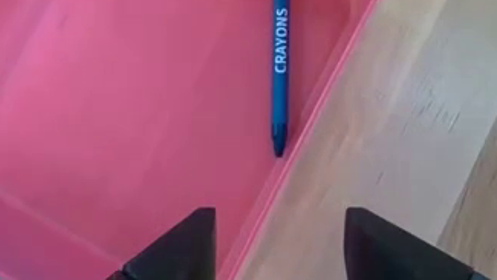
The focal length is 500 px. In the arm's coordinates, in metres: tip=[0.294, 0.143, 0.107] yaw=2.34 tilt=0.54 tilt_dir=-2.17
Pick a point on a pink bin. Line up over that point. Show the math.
Pink bin: pixel (20, 80)
Going straight down, the gripper lands at: (297, 235)
Gap right in the picture: about -0.138 m
Gap up in the picture: about 0.077 m
Picture right, in the arm's axes = (cos(yaw), sin(yaw)) = (cos(2.34), sin(2.34)) = (-0.696, 0.718)
Picture up, in the arm's axes = (-sin(yaw), cos(yaw)) = (-0.718, -0.696)
Move = gap right * picture right + gap up * picture up = -0.138 * (-0.696, 0.718) + 0.077 * (-0.718, -0.696) = (0.041, -0.153) m
Target = tip + move = (0.294, 0.143) + (0.041, -0.153) = (0.335, -0.010) m
Distance to move = sqrt(0.041^2 + (-0.153)^2) = 0.158 m
Lined up to begin with (within 0.02 m)? 0.158 >= 0.02, so no
